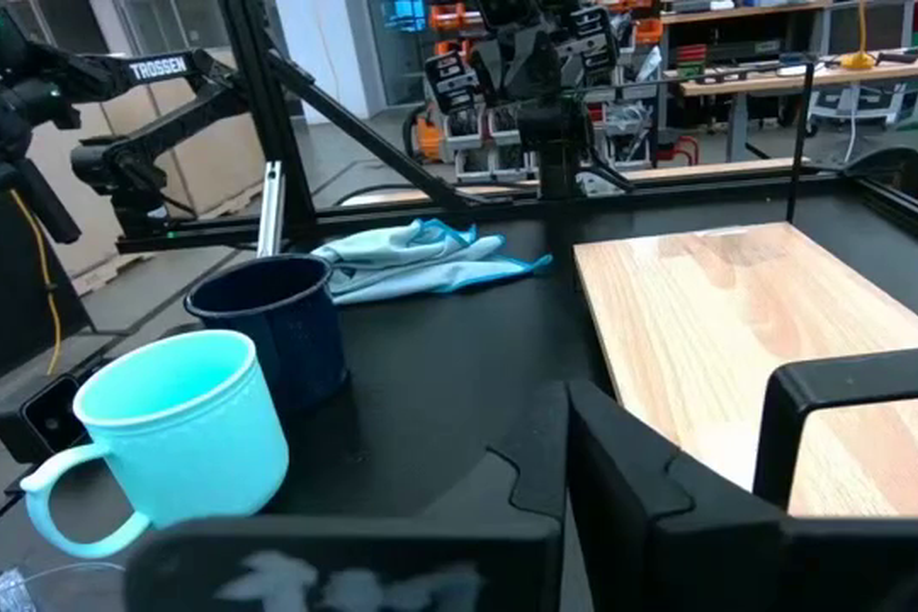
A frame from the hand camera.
I need the offset from my fingertips to the turquoise mug at (175,413) along my own left/right, up/down and forward/back axes. Use centimeters. left by 17 cm, then down by 8 cm, then forward by 13 cm
How far away does the navy mug at (293,303) sit from the point where this was shot (centimeters)? 36 cm
Which way to the navy mug at (293,303) from the tool tip, left or right? left
